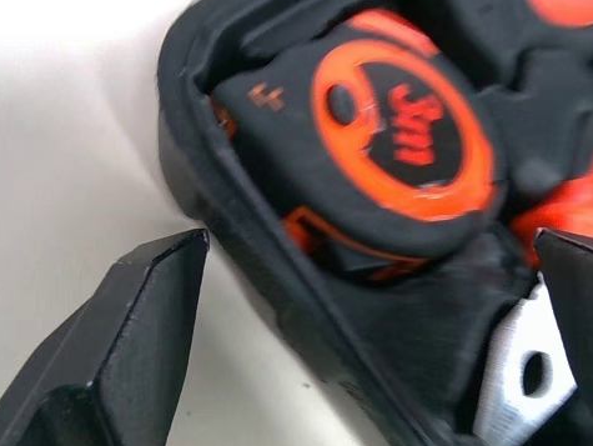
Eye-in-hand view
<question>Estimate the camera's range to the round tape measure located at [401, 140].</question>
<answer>Approx. 4.1 in.</answer>
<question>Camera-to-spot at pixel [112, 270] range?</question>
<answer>Approx. 3.0 in.</answer>
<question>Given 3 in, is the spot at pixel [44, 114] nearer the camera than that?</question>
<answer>No.</answer>
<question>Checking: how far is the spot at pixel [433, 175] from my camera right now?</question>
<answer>Approx. 4.2 in.</answer>
